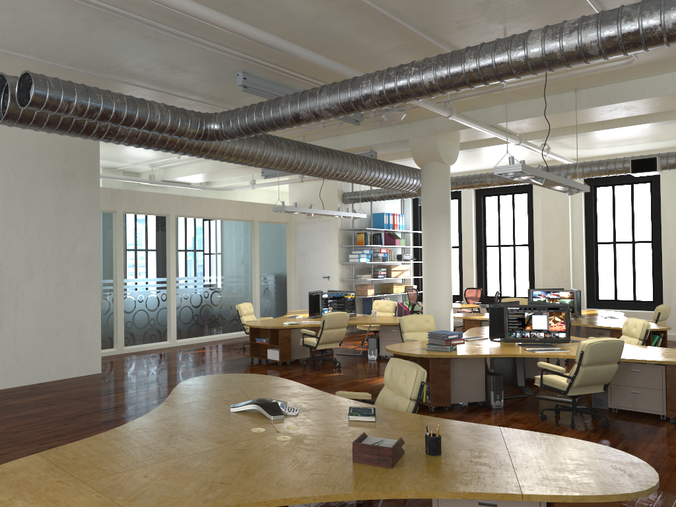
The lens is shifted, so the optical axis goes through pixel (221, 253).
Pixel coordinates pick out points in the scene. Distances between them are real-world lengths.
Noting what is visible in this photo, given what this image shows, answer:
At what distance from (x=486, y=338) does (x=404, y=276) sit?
8260 mm

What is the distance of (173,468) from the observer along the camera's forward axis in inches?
130

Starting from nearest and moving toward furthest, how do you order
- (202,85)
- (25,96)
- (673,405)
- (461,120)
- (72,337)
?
(25,96) → (673,405) → (202,85) → (461,120) → (72,337)

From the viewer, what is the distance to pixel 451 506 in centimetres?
328

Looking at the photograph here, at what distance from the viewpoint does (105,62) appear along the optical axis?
7.36m

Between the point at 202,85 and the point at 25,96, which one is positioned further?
the point at 202,85

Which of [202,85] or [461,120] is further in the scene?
[461,120]

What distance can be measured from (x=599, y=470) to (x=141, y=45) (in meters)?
5.91

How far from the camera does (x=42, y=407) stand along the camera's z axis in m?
7.80

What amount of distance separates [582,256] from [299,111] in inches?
477

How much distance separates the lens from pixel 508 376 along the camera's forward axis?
896 cm

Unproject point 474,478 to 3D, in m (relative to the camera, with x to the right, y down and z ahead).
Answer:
(1.35, 1.19, 3.10)

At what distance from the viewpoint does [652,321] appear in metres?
11.0

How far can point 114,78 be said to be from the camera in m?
7.99

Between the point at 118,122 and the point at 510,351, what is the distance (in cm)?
556

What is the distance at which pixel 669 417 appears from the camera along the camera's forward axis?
6.71m

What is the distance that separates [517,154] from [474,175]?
2257mm

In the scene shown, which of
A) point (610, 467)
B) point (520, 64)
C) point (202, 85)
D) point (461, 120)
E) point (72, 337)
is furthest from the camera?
point (72, 337)

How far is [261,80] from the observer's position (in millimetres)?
7953

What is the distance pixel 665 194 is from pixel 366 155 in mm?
7615

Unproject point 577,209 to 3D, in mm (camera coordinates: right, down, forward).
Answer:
(9059, -1114, 14859)

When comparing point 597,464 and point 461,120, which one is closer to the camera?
point 597,464

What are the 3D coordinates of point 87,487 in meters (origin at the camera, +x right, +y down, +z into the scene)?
(-0.69, 1.21, 3.03)
